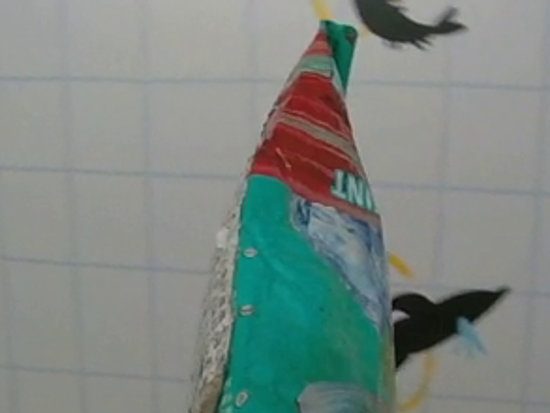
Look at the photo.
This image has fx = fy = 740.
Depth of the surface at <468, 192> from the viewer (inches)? 20.7 in.
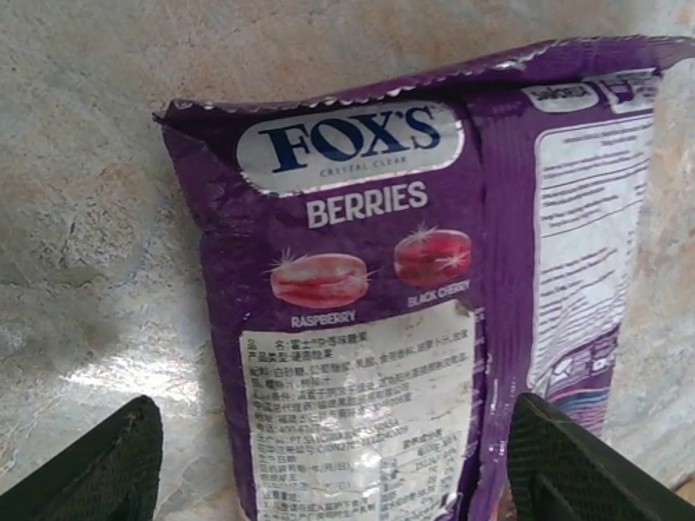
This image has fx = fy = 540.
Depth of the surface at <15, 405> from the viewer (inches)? 4.0 in.
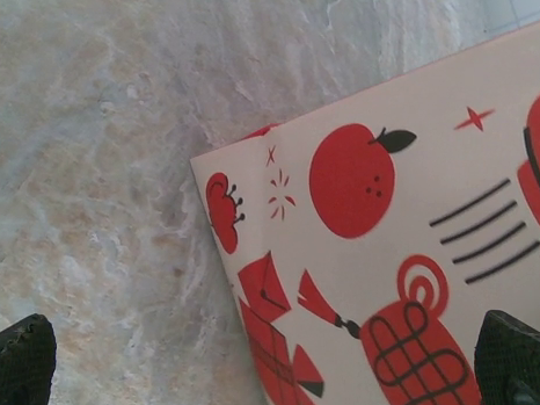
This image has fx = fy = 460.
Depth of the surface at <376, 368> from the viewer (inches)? 6.4 in.
